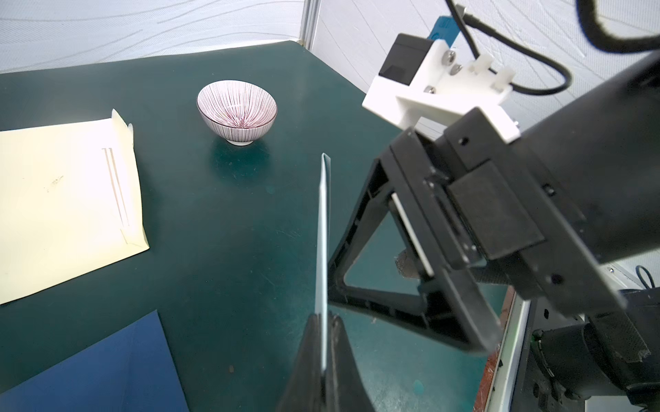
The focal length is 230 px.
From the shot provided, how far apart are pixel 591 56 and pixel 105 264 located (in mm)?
698

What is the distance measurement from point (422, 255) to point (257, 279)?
0.675 ft

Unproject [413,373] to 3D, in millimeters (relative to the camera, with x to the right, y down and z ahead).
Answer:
(92, 174, 246)

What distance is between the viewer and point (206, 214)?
290 mm

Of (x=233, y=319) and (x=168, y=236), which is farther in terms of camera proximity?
(x=168, y=236)

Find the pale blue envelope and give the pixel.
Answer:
(323, 231)

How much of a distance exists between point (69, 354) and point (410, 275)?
0.275 m

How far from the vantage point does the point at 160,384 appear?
19.1 cm

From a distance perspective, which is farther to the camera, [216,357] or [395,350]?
[395,350]

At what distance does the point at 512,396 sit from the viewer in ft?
0.835

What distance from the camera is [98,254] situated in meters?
0.233

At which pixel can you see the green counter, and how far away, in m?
[220,220], 0.289 m

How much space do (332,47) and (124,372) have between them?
0.734 metres

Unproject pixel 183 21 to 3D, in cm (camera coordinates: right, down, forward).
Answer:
(-28.7, -33.2, 46.3)

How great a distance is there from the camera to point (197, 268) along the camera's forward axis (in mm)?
250

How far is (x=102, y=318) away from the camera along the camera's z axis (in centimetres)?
20.6

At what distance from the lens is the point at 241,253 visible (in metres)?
0.271

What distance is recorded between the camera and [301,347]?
3.00 inches

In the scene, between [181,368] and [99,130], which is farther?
[99,130]
